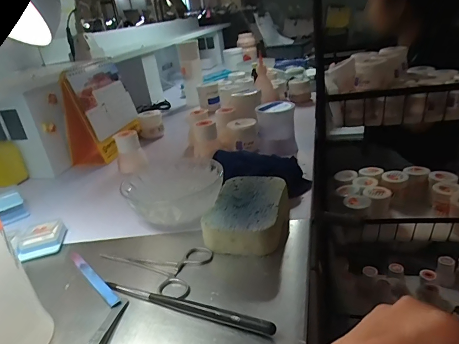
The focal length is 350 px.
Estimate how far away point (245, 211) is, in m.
0.376
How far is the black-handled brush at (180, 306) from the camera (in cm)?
29.0
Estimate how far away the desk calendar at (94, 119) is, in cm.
67.1
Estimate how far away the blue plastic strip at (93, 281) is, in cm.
34.1
